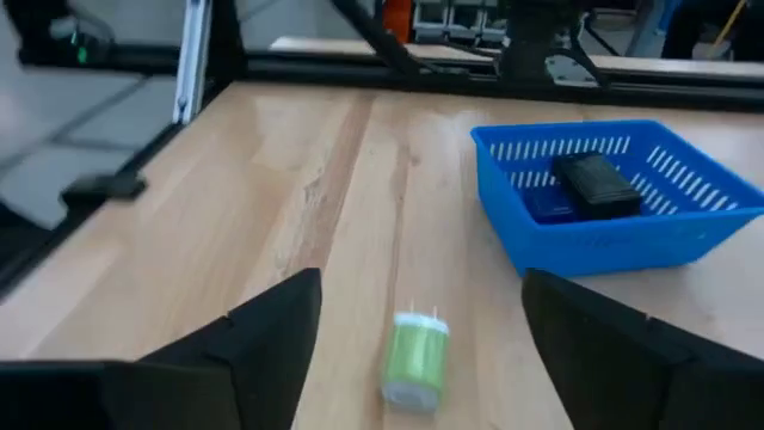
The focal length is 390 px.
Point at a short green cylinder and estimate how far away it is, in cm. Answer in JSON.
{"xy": [413, 360], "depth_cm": 17.5}
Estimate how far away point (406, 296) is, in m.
0.24
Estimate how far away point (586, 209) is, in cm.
26.1
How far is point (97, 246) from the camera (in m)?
0.26
